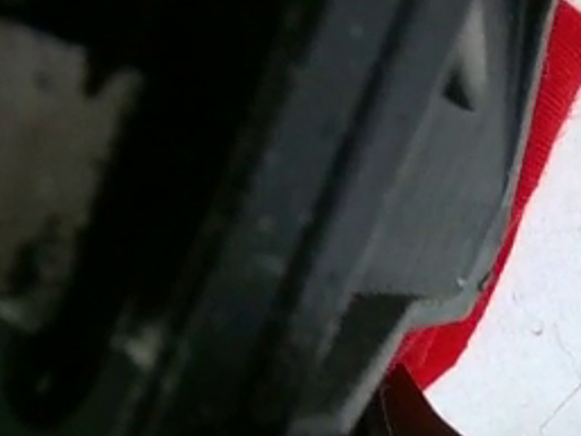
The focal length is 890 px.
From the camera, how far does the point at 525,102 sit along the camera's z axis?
0.090m

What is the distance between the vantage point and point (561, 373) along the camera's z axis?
178mm

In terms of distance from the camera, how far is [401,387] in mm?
119

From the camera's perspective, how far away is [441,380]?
172 mm

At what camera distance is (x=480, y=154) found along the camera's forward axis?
0.086m

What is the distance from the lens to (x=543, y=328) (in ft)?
0.567

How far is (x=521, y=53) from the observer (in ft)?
0.282

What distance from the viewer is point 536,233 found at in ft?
0.539

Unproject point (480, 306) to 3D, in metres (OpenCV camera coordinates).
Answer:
(0.034, 0.016, 0.158)

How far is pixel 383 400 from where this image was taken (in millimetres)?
115
